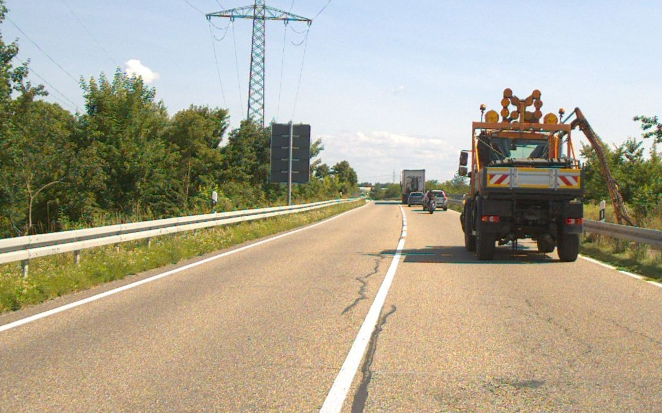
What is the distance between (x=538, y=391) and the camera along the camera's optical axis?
24.4 ft

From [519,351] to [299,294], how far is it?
5.38 metres

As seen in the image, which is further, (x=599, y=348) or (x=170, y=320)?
(x=170, y=320)

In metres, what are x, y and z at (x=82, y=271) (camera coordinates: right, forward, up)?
(-3.73, 14.54, -0.92)

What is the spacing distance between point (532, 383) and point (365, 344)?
88.7 inches

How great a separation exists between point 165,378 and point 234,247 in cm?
1647

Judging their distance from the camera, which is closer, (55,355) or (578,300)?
(55,355)

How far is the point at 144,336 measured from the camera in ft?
32.5

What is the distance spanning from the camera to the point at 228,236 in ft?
78.4

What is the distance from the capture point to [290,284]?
602 inches

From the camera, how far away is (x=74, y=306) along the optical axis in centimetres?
1227

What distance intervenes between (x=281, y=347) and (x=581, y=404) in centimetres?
327

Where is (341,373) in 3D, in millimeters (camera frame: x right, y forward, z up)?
(89, 7993, -1319)

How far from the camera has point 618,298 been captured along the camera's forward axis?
13685 millimetres

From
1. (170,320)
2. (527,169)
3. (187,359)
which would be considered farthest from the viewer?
(527,169)

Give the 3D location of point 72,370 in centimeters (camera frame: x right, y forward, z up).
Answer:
(-214, 808, -129)

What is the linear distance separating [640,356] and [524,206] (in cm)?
1196

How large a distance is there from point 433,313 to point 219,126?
51.4 meters

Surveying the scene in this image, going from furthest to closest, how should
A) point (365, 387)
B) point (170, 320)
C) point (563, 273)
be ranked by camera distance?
point (563, 273), point (170, 320), point (365, 387)

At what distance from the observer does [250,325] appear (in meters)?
10.9

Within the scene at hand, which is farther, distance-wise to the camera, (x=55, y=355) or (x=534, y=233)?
(x=534, y=233)

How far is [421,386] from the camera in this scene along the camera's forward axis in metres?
7.53

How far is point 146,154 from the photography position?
1520 inches
